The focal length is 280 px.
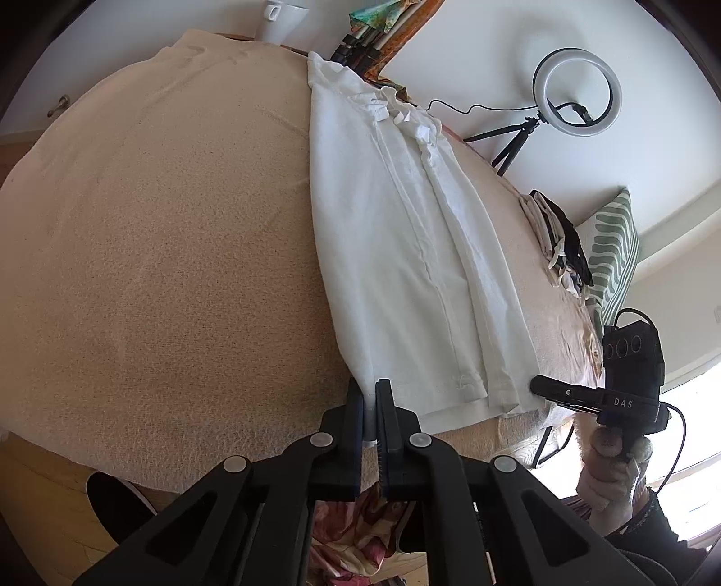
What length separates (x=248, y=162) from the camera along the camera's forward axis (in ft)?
0.521

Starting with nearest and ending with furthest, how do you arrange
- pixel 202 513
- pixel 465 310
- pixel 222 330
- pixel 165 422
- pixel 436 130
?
pixel 202 513, pixel 165 422, pixel 222 330, pixel 465 310, pixel 436 130

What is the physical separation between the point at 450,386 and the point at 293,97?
314 millimetres

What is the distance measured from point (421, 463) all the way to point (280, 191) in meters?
0.170

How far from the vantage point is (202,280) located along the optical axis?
0.381 ft

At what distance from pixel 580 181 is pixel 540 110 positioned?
415 mm

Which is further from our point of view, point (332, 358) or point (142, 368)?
point (332, 358)

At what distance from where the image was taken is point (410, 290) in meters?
0.183

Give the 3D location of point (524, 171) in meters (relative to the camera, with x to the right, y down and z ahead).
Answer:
(0.491, -0.428, 0.659)

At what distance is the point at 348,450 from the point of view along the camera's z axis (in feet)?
0.239

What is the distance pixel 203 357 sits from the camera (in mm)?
104

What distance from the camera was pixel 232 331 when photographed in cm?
11.6

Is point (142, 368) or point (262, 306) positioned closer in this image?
point (142, 368)

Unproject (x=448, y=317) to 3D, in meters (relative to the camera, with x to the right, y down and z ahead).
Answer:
(0.061, 0.004, 0.192)

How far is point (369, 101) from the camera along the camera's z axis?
0.934 ft

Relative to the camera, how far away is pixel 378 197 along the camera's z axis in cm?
21.0

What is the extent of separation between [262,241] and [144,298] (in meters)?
0.072

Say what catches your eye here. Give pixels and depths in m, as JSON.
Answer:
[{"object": "beige towel-covered table", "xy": [158, 248], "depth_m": 0.108}]
